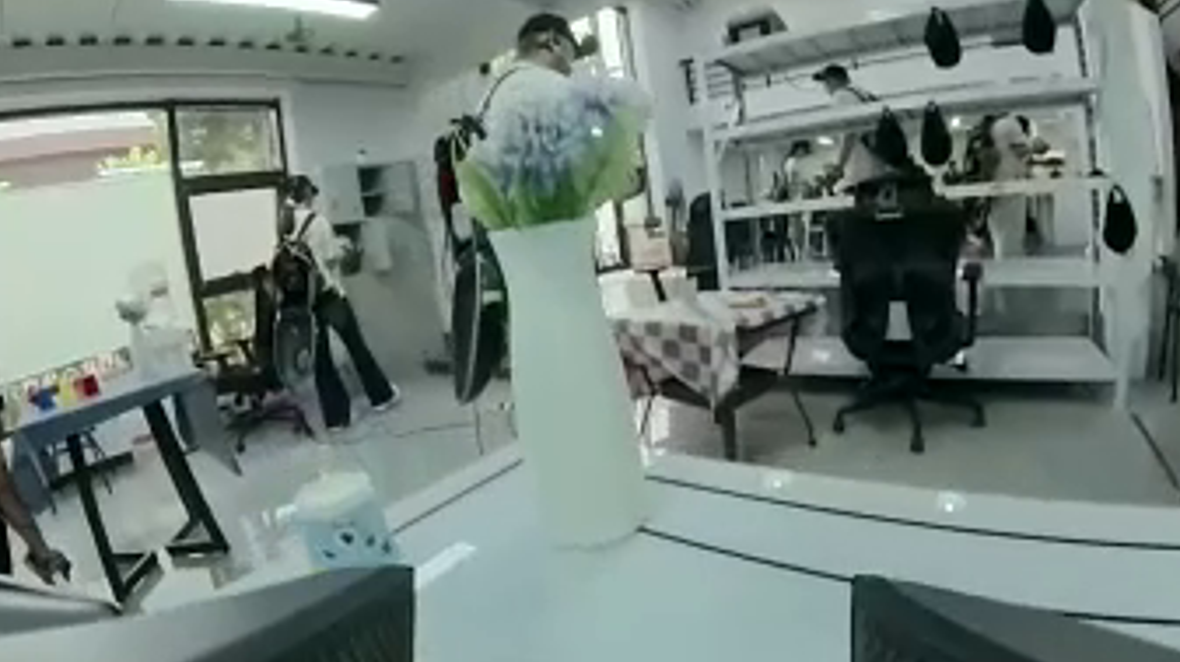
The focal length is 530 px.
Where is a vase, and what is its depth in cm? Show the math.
Position in the image: (572, 401)
Edge pixels: (517, 394), (620, 373)
Span in pixels = sqrt((620 - 517)**2 + (394 - 373)**2) = 105 px
Physical span ~ 7.8 cm
Depth = focal length * physical span / span in pixels = 530 * 7.8 / 105 = 39.4 cm
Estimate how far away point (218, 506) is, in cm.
218.7
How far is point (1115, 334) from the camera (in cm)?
210.8
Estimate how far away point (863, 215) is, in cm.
186.7
